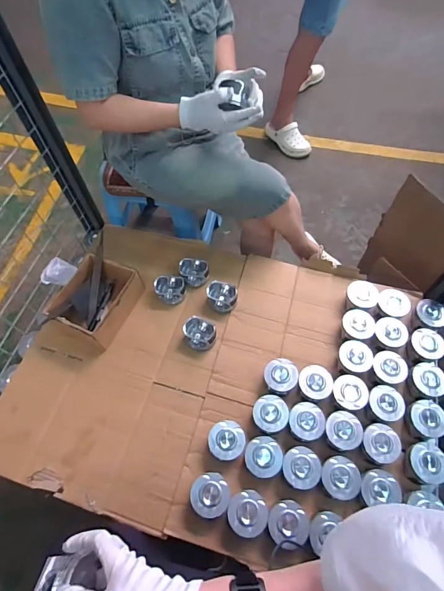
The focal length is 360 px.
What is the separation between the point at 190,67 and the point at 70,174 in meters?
0.388

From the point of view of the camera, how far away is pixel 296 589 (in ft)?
1.162

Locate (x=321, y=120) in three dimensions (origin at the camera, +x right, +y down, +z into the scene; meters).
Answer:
(0.500, -0.880, 1.788)

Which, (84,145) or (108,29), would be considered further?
(84,145)

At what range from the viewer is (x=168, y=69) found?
0.735 meters

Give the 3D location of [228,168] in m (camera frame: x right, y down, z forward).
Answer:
(0.015, -0.295, 0.829)

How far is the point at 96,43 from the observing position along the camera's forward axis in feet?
2.101

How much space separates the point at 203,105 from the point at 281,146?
3.586 ft

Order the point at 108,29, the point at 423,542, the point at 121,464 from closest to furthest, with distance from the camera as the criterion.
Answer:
the point at 423,542 < the point at 108,29 < the point at 121,464

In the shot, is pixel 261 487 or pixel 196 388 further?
pixel 196 388

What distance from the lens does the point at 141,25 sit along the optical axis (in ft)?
2.162

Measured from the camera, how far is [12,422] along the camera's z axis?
2.603 feet

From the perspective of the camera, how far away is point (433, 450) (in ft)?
2.328

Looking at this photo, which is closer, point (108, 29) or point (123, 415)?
point (108, 29)

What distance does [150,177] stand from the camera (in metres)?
0.896

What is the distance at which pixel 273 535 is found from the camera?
638 millimetres

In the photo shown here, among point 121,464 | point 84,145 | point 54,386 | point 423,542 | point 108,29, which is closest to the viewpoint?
point 423,542

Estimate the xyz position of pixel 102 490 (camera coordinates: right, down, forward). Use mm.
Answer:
(-243, 396, 722)

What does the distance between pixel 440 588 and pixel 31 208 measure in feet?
5.914

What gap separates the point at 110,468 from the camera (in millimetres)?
745

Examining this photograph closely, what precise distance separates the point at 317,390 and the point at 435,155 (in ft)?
4.581

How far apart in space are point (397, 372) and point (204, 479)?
46.6 cm

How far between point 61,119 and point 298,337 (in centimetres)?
149.7
